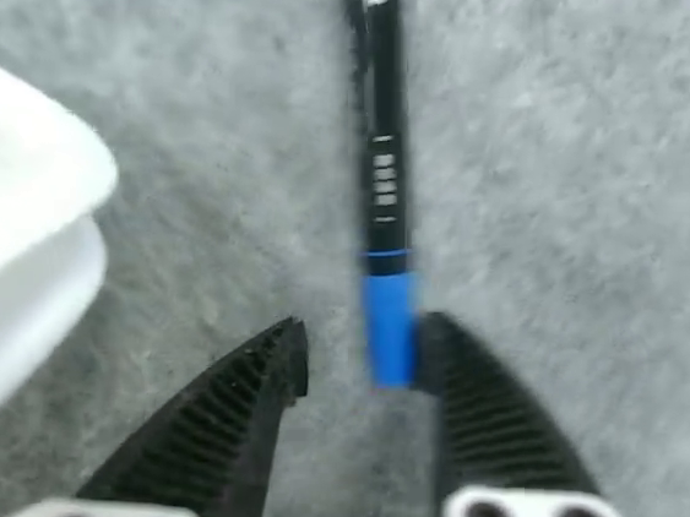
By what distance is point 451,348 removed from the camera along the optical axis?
113 millimetres

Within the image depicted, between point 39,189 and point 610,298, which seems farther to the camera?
point 610,298

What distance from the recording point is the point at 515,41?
0.112 metres

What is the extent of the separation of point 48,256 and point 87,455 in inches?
1.65

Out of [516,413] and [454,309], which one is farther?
[454,309]

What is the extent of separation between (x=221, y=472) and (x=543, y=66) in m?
0.098

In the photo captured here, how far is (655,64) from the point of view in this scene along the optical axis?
0.119m

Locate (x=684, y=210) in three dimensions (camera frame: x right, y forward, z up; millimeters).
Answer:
(76, 126, 11)

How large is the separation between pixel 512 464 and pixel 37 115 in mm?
98

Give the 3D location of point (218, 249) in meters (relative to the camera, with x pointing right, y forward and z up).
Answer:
(-0.025, 0.109, 0.002)

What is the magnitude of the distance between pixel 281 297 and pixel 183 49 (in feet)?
0.163

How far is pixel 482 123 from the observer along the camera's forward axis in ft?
0.373

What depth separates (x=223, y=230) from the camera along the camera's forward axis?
10.8cm

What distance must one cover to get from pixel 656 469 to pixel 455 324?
6.8 centimetres

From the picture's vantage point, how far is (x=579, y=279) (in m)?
0.125

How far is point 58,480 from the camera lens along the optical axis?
111 mm

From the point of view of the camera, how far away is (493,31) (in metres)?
0.111

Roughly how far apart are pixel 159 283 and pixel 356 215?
0.041m

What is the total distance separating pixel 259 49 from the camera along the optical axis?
10.3 cm

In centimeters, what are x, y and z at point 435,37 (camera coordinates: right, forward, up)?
(1.8, 10.9, 4.3)
